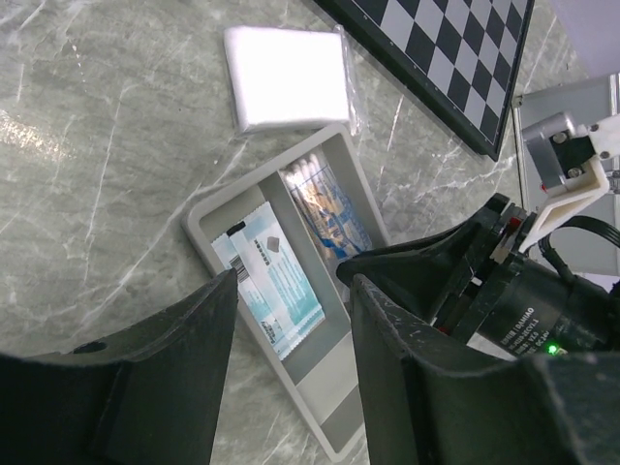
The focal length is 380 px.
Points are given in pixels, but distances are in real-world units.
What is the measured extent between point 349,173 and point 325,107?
5.5 cm

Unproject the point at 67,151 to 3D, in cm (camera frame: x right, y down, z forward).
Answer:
(-13.6, -4.7, 21.1)

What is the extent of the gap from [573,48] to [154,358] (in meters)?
0.809

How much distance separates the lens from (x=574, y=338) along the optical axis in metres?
0.200

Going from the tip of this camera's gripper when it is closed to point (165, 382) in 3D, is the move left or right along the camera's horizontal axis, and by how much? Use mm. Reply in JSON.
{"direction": "left", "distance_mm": 23}

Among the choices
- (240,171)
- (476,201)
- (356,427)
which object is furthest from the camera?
(476,201)

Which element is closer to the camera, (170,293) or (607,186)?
(607,186)

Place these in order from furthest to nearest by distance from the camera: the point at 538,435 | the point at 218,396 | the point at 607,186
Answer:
the point at 607,186, the point at 218,396, the point at 538,435

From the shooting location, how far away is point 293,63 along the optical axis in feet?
0.896

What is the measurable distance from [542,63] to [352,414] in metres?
0.570

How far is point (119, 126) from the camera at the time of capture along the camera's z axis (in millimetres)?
227

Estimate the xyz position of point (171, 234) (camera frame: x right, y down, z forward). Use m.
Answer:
(-0.090, 0.000, 0.249)

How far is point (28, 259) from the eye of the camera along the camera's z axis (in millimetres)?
203

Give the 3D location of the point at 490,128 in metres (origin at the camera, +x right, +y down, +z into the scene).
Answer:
(0.215, -0.126, 0.444)

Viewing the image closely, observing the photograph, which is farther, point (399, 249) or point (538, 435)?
point (399, 249)

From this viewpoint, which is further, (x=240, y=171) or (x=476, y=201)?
(x=476, y=201)

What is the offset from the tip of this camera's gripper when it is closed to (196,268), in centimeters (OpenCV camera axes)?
(-7.1, 0.6, 11.0)

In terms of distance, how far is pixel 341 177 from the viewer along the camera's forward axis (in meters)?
0.315

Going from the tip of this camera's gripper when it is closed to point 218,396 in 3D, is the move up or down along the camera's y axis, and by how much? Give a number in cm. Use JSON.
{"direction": "down", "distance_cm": 3.4}

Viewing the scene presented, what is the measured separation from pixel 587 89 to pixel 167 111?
47.4cm

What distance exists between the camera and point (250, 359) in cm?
28.9

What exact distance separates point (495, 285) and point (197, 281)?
18.7 cm

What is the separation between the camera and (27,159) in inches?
7.90

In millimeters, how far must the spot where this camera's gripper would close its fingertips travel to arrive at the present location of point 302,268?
156

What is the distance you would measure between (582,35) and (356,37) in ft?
1.689

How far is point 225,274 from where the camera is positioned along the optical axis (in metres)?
0.136

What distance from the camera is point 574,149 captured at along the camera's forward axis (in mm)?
187
